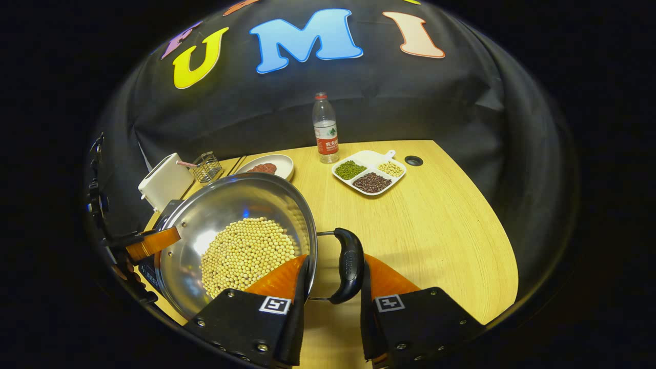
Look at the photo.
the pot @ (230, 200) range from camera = 239 millimeters
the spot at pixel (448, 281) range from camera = 165 millimeters
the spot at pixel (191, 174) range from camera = 557 millimeters
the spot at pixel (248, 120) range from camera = 504 millimeters
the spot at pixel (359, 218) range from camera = 307 millimeters
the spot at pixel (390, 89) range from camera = 405 millimeters
